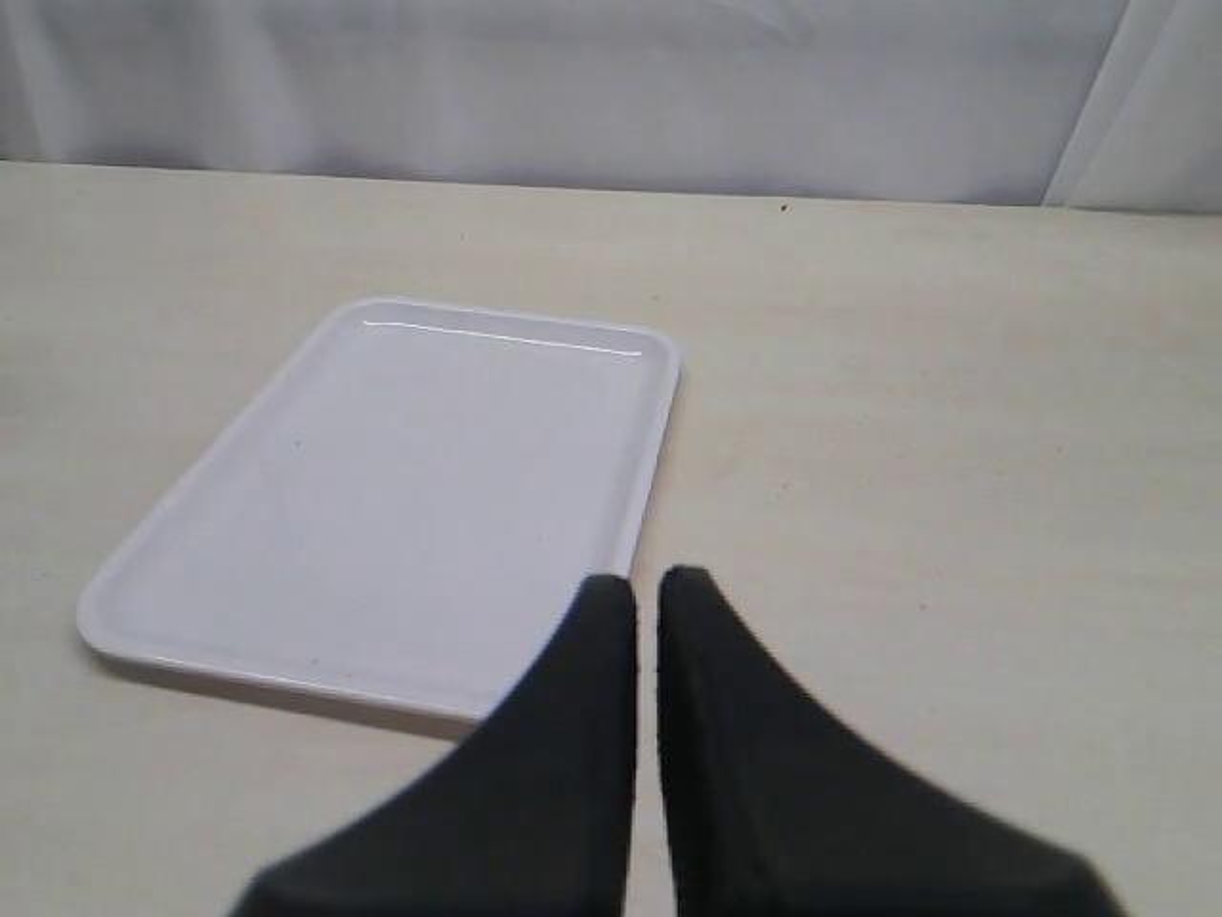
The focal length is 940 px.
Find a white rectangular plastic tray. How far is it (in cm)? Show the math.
Position in the image: (392, 526)
Edge pixels: (196, 466), (637, 537)
Apparent size = sqrt((637 - 196)**2 + (537 - 466)**2) = 447 px
True size ~ 18.6 cm
Distance = focal length * true size / apparent size = 940 * 18.6 / 447 = 39.1 cm
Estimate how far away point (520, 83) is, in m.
0.62
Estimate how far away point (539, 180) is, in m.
0.66
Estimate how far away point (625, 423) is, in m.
0.43
